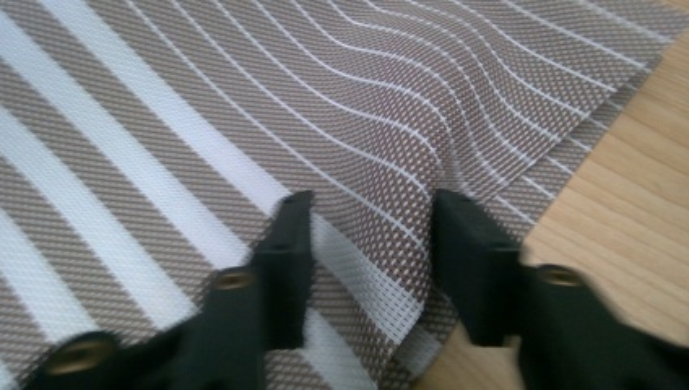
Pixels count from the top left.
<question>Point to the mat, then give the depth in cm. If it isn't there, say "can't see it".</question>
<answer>(374, 187), 10 cm</answer>
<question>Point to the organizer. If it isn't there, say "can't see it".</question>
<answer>can't see it</answer>
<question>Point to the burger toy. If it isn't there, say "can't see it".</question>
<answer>can't see it</answer>
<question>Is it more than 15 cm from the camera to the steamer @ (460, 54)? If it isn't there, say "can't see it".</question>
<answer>can't see it</answer>
